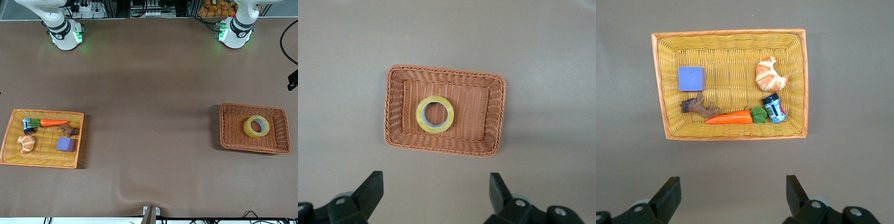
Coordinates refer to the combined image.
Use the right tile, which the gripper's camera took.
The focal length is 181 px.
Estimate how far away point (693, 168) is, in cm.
57.9
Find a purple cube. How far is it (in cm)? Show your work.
Location: (691, 77)
Edges: (678, 78), (705, 78)
Size in pixels = 705 − 678 = 27 px
Physical size ≈ 6.8 cm
Depth = focal length × physical size / size in pixels = 181 × 6.8 / 27 = 45.6 cm
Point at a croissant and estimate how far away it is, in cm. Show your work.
Location: (770, 75)
Edges: (758, 62), (780, 90)
Size in pixels = √((780 − 758)² + (90 − 62)²) = 36 px
Physical size ≈ 9.6 cm
Depth = focal length × physical size / size in pixels = 181 × 9.6 / 36 = 48.3 cm
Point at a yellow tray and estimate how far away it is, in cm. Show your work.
Location: (661, 84)
Edges: (658, 87), (808, 83)
Size in pixels = √((808 − 658)² + (87 − 83)²) = 150 px
Physical size ≈ 39.4 cm
Depth = focal length × physical size / size in pixels = 181 × 39.4 / 150 = 47.5 cm
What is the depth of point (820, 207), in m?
0.101
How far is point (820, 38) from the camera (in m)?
0.509
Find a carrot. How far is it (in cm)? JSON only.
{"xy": [731, 118], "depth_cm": 52.0}
